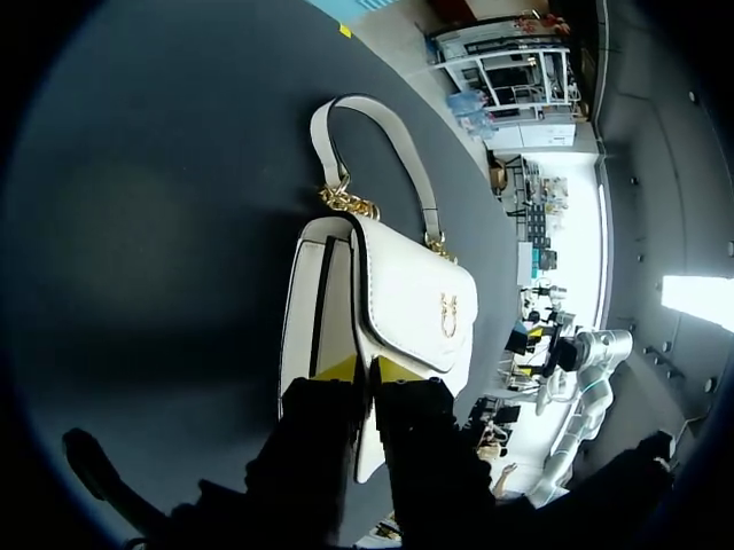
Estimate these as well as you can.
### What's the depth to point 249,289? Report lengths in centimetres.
about 12.0cm

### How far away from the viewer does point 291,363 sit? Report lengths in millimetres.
about 129mm

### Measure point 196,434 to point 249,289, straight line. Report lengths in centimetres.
about 9.5cm

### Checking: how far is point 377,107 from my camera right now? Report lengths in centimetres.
about 17.4cm

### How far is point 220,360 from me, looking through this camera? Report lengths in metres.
about 0.107m

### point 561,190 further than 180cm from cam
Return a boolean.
true

